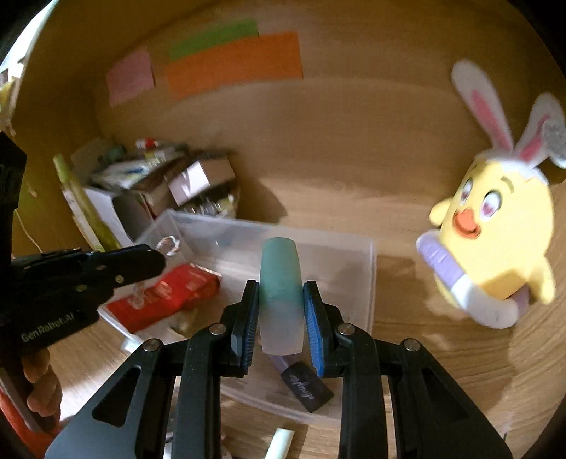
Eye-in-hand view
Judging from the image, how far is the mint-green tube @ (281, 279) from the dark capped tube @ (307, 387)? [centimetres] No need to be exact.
About 10cm

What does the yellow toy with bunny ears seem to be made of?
Soft plush fabric

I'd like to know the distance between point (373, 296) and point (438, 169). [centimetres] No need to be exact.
About 20cm

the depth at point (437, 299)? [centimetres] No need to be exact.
About 20cm

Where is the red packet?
The red packet is inside the white bin.

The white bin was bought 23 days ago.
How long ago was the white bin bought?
The white bin was bought 23 days ago.

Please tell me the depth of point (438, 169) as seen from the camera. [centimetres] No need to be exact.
About 22cm

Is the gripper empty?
No, it is holding a mint-green tube.

